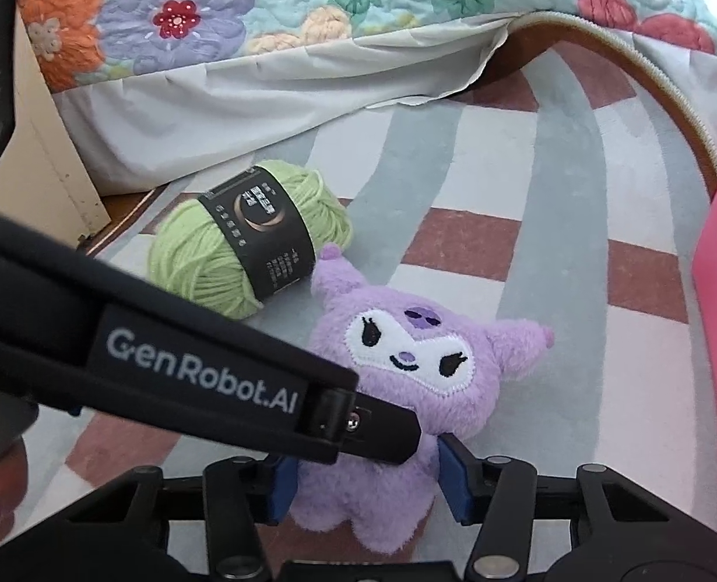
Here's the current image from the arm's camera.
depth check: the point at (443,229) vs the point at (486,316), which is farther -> The point at (443,229).
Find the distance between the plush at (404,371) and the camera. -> ~12.8 centimeters.
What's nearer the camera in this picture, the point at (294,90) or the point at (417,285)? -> The point at (417,285).
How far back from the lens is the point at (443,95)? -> ~38.2 centimeters.
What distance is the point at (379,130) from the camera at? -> ~39.6 centimeters.
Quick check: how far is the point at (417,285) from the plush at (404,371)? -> ~13.5 centimeters.
